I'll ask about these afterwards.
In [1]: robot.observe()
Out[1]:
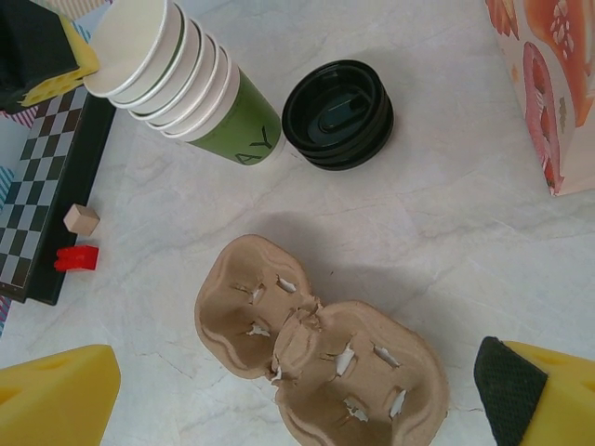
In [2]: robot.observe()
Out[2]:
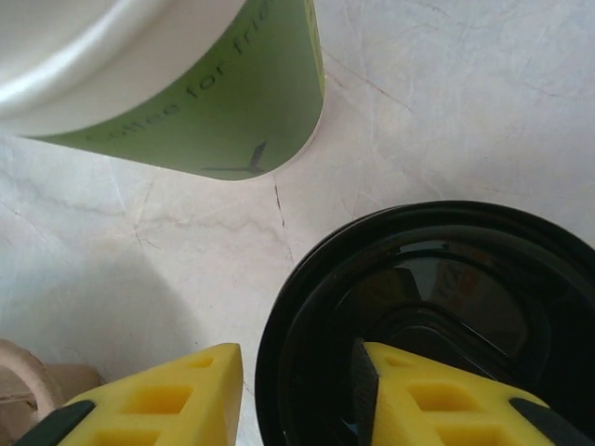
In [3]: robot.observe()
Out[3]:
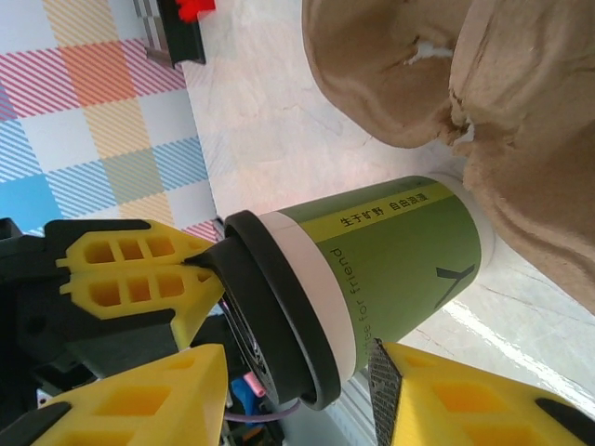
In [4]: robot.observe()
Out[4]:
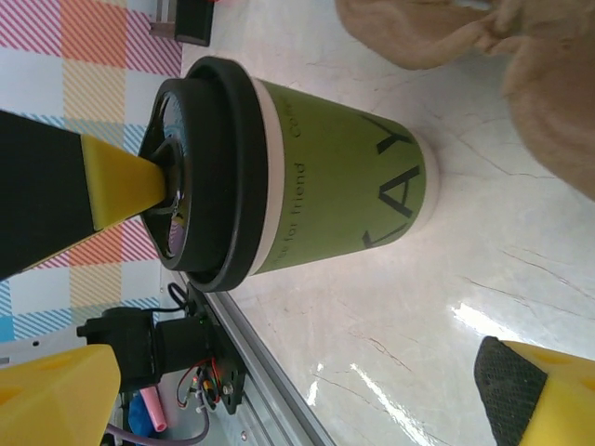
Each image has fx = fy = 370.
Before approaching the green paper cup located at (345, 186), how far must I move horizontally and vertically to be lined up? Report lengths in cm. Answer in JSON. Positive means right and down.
{"right_cm": 1.7, "down_cm": -2.6}
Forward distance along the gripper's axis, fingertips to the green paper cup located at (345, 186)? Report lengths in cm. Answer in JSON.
{"estimate_cm": 5.7}
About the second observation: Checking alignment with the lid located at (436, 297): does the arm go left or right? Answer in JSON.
{"estimate": "right"}
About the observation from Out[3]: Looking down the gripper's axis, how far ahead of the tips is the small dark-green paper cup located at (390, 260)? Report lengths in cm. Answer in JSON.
{"estimate_cm": 5.2}
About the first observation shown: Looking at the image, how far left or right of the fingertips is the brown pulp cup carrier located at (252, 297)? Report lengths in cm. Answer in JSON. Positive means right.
{"right_cm": -4.1}
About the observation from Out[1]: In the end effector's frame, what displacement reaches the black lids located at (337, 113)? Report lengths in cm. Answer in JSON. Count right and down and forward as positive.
{"right_cm": 3.6, "down_cm": -1.8, "forward_cm": 26.3}
